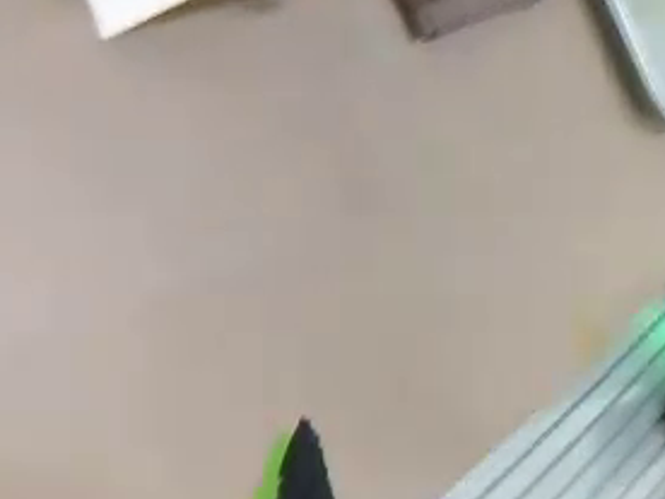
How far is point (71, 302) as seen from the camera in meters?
0.44

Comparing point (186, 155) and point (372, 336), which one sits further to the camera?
point (372, 336)

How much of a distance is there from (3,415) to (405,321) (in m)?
0.26

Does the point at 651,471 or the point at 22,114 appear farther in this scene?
the point at 651,471

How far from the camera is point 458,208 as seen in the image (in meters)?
0.59

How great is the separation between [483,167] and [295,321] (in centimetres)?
19.1

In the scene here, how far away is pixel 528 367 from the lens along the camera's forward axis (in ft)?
1.99

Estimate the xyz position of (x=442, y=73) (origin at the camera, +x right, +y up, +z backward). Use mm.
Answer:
(76, 123, -600)

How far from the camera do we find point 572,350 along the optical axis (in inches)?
24.99

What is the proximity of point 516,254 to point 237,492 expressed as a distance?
26.8cm

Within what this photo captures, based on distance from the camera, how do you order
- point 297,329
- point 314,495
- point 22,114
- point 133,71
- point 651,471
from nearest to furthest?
point 314,495, point 22,114, point 133,71, point 297,329, point 651,471

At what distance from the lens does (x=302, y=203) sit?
1.712 feet

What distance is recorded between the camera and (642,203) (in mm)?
708

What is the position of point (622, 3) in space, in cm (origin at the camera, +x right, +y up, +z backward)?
(25.8, 22.1, -73.3)

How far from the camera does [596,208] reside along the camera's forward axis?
672 millimetres

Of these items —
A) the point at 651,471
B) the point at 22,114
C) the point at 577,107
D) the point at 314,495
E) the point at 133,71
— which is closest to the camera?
the point at 314,495

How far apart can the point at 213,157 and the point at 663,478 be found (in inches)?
25.83

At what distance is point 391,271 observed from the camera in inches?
21.77

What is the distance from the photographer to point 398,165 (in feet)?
1.86

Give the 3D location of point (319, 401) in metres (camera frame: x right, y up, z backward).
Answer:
(-0.009, -0.089, -0.510)

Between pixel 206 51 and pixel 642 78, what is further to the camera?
pixel 642 78

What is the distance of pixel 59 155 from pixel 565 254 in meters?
0.38

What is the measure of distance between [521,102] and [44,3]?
14.14 inches
